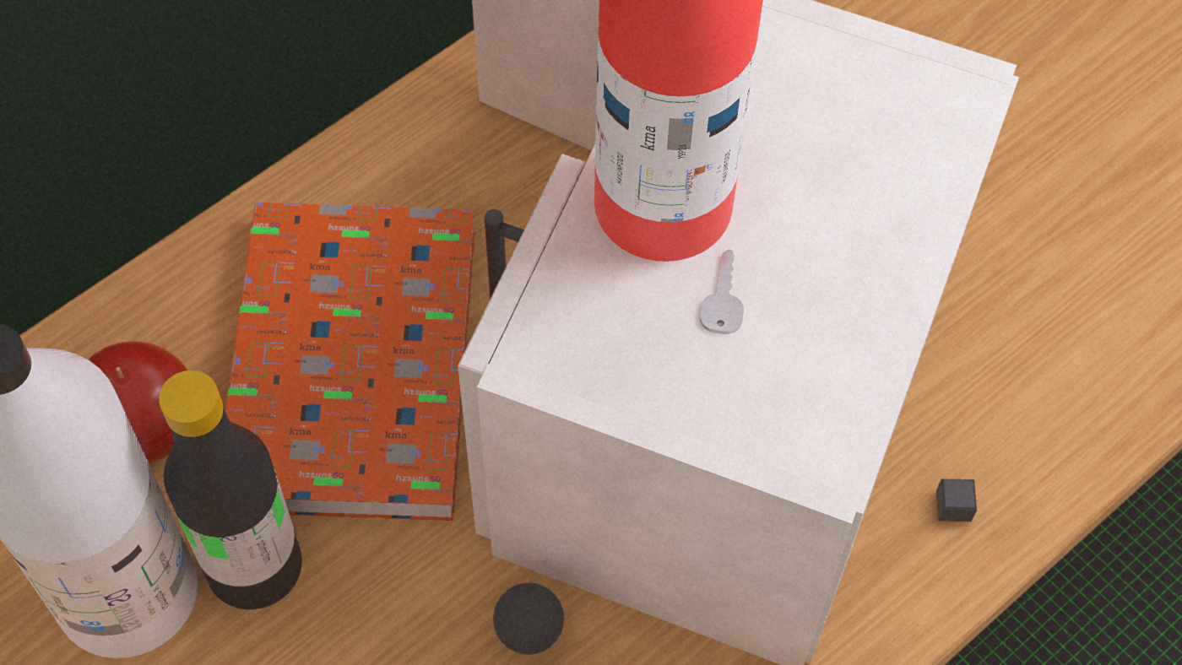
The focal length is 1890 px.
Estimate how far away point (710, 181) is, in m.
0.953
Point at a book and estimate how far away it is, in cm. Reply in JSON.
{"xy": [355, 355], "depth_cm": 121.4}
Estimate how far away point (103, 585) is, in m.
1.043
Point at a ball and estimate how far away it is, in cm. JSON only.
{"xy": [528, 619], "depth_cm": 111.3}
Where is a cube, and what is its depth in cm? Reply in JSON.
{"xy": [956, 500], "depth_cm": 117.5}
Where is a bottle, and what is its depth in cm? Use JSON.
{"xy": [227, 497], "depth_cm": 102.6}
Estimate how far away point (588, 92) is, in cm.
126.2
